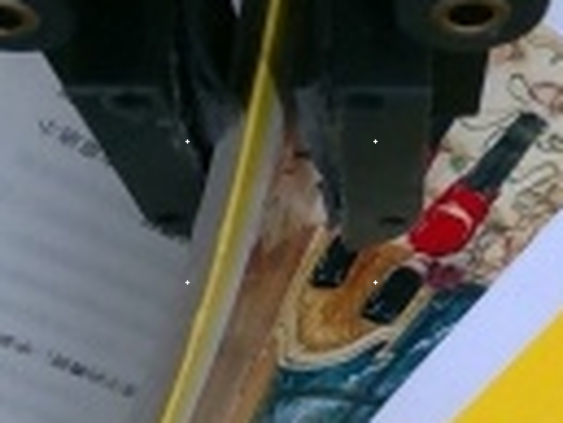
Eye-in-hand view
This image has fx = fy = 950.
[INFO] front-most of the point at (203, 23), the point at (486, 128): The point at (203, 23).
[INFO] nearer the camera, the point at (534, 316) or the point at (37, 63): The point at (37, 63).
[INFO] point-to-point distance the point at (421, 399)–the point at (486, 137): 56 millimetres.
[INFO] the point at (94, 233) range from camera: 151 millimetres.
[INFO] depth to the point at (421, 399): 168 millimetres.
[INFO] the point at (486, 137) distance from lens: 134 millimetres.
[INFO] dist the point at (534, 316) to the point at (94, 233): 75 millimetres.
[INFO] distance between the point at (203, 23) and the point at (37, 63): 64 millimetres.
